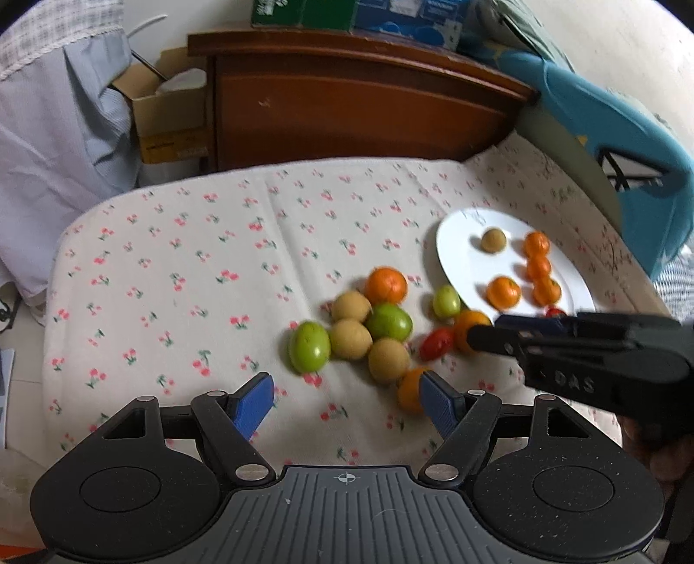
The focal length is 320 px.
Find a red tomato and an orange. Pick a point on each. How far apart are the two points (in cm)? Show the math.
Red tomato: pixel (439, 341), depth ≈ 22.8 cm
Orange: pixel (386, 284), depth ≈ 24.4 cm
Offset across the image ≈ 5.6 cm
Depth offset = 24.4 − 22.8 = 1.6 cm
Straight-line distance = √(offset across the image² + depth offset²) = √(5.6² + 1.6²) = 5.8 cm
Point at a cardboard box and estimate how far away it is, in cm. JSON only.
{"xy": [169, 120], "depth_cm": 41.1}
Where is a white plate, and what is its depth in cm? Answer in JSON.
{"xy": [471, 269], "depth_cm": 30.3}
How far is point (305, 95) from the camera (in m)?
0.34
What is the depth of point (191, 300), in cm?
22.9
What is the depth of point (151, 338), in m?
0.20
